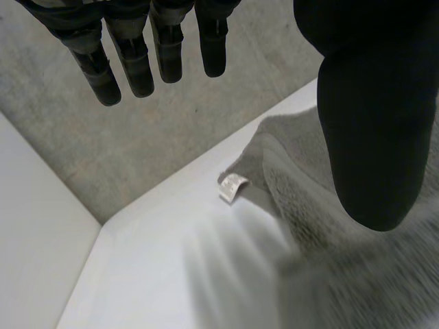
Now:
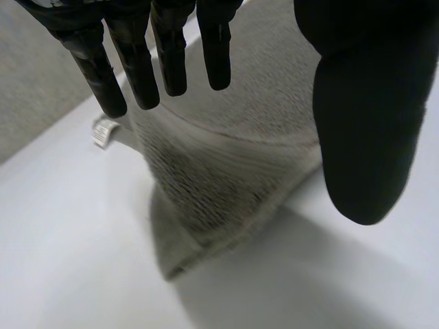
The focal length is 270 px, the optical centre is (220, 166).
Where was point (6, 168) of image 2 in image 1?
[137, 205]
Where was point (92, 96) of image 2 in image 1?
[214, 147]
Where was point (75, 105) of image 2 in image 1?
[199, 155]
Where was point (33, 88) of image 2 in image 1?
[168, 138]
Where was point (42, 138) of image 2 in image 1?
[169, 182]
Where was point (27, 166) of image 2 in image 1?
[154, 207]
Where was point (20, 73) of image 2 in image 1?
[161, 125]
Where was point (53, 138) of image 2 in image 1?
[178, 183]
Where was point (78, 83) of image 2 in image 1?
[205, 135]
